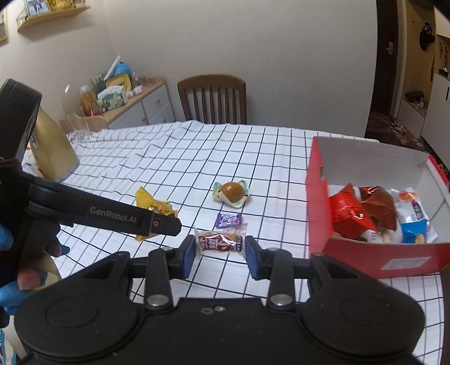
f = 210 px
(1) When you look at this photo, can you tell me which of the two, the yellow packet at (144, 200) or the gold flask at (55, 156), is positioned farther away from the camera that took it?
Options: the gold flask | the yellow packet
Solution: the gold flask
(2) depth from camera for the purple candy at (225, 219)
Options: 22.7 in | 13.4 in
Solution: 13.4 in
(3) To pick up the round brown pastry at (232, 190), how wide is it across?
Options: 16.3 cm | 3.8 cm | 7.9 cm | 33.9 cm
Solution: 3.8 cm
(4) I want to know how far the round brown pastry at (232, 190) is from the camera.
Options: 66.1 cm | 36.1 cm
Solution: 36.1 cm
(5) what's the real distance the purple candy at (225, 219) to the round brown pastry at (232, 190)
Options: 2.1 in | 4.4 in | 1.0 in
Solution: 2.1 in
